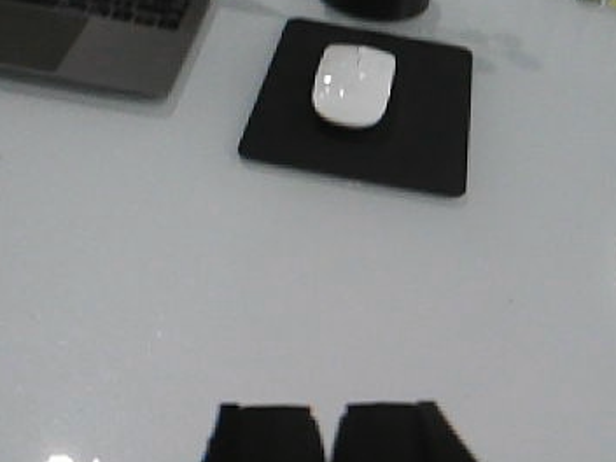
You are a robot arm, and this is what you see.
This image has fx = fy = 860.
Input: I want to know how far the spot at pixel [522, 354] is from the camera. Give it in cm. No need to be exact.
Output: 50 centimetres
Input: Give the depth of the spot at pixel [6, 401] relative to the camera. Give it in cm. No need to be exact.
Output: 44 centimetres
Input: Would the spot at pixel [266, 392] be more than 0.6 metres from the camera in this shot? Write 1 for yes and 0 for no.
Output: 0
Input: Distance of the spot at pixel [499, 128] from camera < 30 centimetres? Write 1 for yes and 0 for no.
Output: 0
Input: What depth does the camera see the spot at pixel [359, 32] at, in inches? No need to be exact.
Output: 30 inches
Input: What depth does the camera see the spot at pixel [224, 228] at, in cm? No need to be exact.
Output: 55 centimetres
